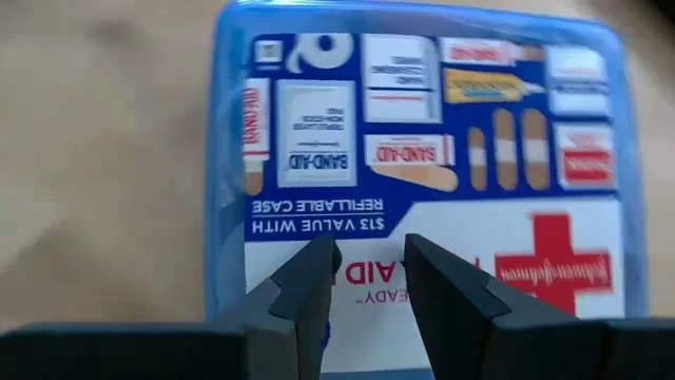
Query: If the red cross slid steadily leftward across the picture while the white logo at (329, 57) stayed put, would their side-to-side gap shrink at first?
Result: Yes.
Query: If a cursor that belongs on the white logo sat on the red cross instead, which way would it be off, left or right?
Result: Right.
